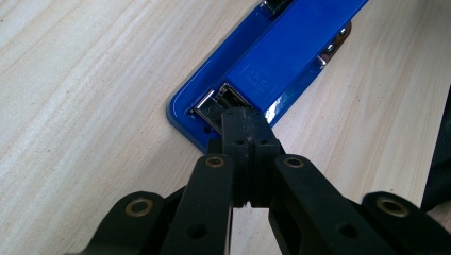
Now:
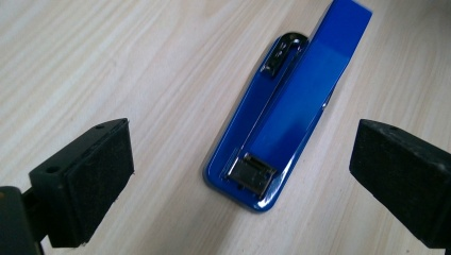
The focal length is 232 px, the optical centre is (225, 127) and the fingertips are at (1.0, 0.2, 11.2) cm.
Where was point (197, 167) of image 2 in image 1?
[163, 100]
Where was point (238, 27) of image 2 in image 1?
out of view
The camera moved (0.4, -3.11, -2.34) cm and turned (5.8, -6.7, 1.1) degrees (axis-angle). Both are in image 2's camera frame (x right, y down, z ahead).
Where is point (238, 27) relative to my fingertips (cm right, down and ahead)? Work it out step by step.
In image 1: out of view, so can't triangulate
Depth ≈ 18.7 cm
Right of the camera = (x − centre x) × depth ÷ focal length = (238 − 225) × 18.7 ÷ 232 = 1.0 cm
Down from the camera = (y − centre y) × depth ÷ focal length = (27 − 127) × 18.7 ÷ 232 = -8.1 cm
Offset = (right, down, depth) − fingertips = (1.0, -8.1, 18.7) − (1.0, 0.2, 11.2) = (0.0, -8.3, 7.5) cm
Would closing now pinch that exact spot? no
